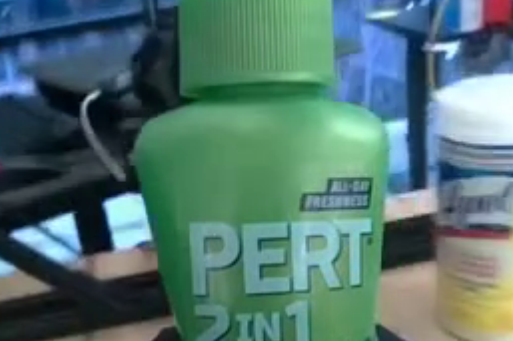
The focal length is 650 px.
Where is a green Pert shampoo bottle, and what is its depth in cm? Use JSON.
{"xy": [260, 160], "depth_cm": 8.1}
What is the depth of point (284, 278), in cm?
8.3
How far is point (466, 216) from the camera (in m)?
0.515
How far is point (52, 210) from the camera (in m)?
0.916
